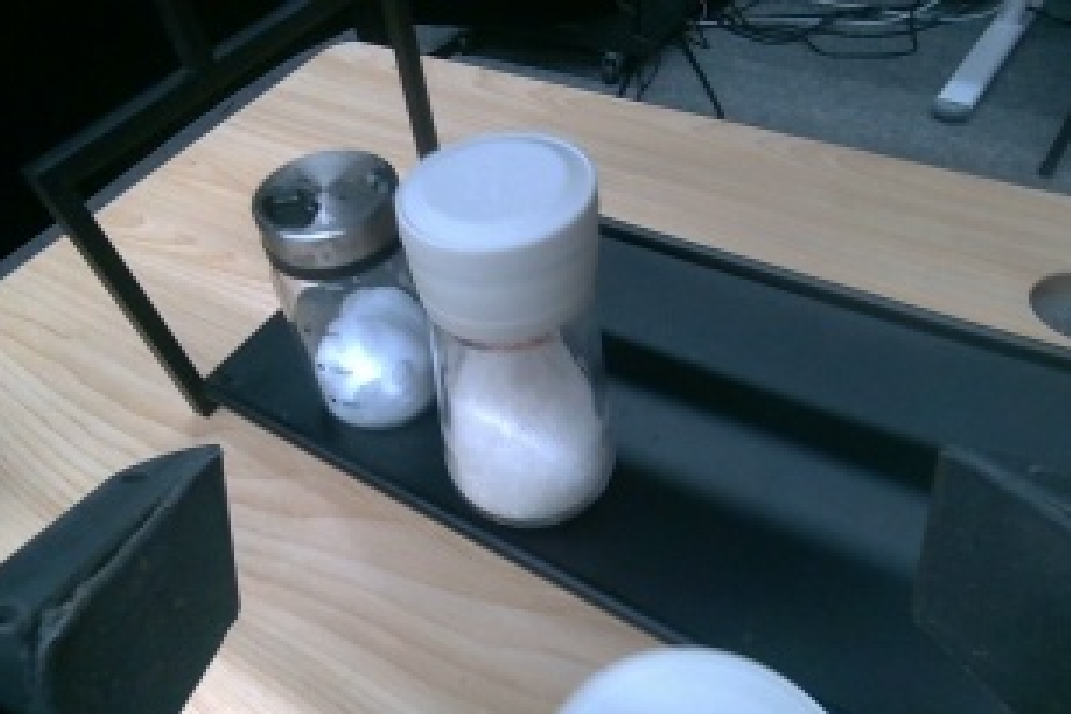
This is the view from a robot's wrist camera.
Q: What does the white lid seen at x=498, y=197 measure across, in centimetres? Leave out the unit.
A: 5.1
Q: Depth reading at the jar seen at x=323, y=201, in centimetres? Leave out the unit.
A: 26.7
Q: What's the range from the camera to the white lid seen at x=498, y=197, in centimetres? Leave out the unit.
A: 20.2
